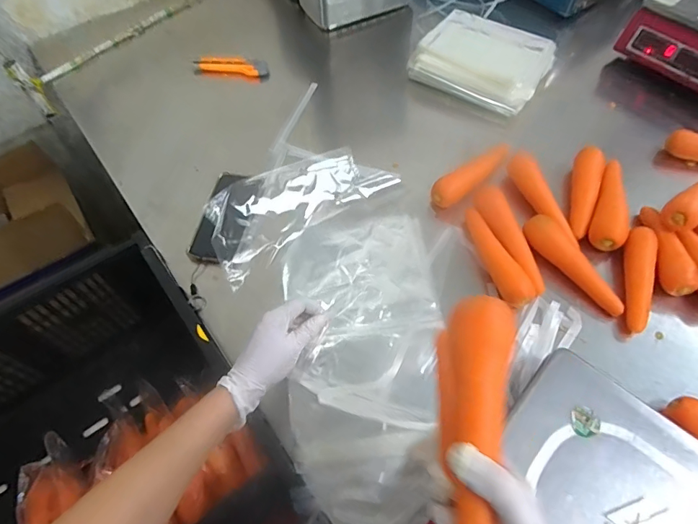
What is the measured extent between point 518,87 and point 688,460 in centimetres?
63.3

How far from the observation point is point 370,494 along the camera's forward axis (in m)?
0.490

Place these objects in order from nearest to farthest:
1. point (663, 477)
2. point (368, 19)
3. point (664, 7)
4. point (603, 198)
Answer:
point (663, 477) → point (603, 198) → point (664, 7) → point (368, 19)

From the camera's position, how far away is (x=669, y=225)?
0.635 m

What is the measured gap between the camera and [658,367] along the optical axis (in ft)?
1.846

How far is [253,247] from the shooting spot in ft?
1.769

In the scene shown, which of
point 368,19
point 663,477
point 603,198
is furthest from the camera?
point 368,19

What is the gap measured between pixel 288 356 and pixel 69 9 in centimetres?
97.5

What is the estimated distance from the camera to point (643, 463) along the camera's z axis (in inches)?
16.36

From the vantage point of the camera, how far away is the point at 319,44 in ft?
3.456

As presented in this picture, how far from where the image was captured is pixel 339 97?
110.7 centimetres

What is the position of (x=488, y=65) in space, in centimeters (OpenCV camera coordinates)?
(26.1, -36.7, 83.5)

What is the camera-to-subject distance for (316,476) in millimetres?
513

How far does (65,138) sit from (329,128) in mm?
670

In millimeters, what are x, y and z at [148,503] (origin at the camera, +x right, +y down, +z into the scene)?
(-168, 201, 373)

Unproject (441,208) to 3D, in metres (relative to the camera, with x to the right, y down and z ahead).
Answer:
(0.148, -0.086, 0.712)

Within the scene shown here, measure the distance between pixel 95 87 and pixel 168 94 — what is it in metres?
0.186

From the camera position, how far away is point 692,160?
746mm

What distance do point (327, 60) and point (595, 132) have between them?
0.632 meters

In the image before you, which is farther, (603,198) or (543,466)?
(603,198)

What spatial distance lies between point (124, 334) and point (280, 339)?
41.6cm

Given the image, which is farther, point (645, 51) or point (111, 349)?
point (645, 51)

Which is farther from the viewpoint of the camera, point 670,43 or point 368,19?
point 368,19
